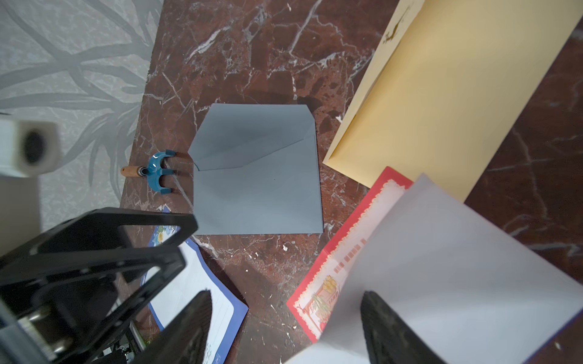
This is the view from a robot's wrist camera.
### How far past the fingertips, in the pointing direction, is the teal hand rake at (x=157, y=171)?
Approximately 11.6 inches.

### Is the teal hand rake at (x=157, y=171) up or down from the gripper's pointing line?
Down.

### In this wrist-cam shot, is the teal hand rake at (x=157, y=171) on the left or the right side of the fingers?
Left.

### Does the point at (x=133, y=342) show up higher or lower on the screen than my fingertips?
Lower.

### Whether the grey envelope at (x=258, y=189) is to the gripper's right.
No.

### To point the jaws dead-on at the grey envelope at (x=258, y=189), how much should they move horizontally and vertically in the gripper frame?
Left: 1.4 inches; down: 1.2 inches.

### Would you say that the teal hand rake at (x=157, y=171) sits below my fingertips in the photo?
No.

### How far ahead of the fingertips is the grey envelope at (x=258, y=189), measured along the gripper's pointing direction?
Approximately 6.2 inches.

